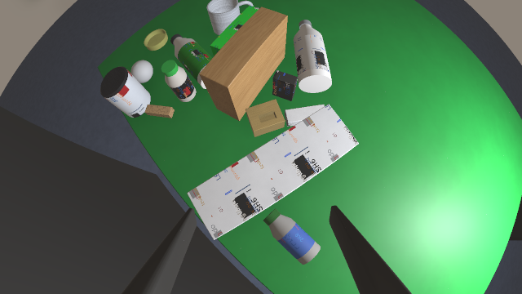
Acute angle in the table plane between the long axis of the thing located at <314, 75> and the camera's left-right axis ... 89 deg
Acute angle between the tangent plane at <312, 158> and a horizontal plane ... 0 deg
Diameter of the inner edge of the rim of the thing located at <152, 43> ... 6.4cm
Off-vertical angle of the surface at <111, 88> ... 89 deg
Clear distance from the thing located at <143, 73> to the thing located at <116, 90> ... 0.9cm
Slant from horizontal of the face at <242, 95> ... 90 deg
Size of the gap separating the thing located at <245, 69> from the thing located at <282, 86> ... 2.4cm
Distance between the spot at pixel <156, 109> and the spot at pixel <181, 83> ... 9.4cm
